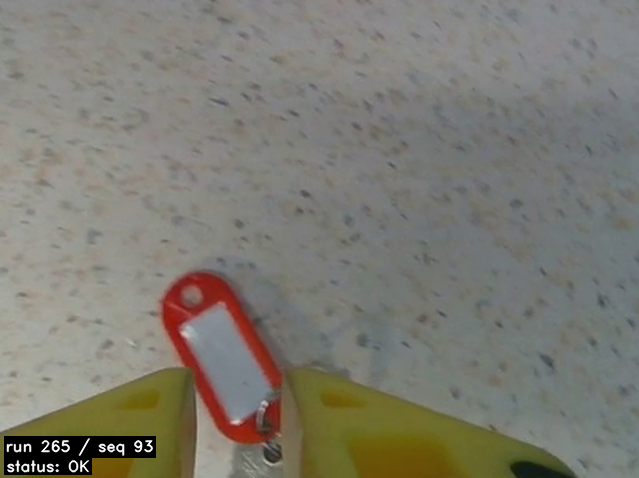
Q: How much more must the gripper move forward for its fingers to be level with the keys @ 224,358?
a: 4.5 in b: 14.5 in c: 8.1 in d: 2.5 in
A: d: 2.5 in
